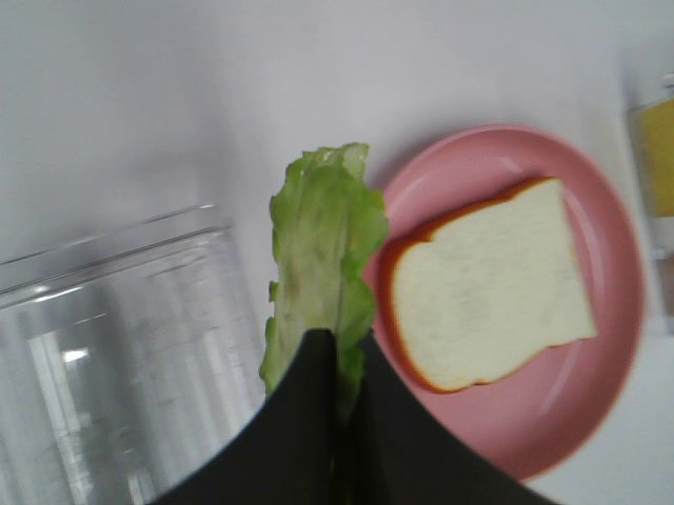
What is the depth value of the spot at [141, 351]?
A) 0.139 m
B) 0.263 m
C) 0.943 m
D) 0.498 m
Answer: B)
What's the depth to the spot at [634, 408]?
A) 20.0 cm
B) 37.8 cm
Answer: B)
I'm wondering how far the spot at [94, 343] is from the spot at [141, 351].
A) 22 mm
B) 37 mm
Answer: A)
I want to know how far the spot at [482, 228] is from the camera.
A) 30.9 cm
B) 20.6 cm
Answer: A)
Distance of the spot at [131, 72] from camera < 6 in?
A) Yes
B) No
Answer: B)
